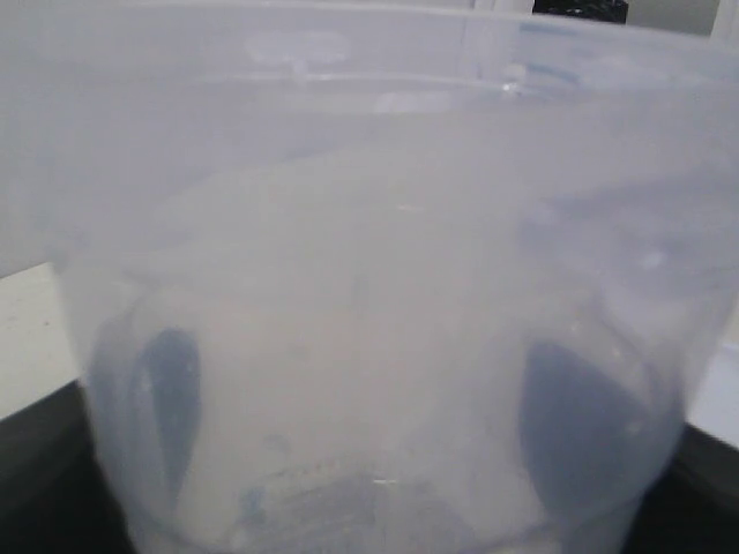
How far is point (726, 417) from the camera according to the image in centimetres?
24.6

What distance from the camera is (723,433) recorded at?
9.35 inches

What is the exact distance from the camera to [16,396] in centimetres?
24.2

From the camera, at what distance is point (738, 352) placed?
0.943ft

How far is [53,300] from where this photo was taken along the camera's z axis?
1.003 feet

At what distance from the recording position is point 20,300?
0.997 feet

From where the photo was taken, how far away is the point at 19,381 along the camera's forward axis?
0.819 ft
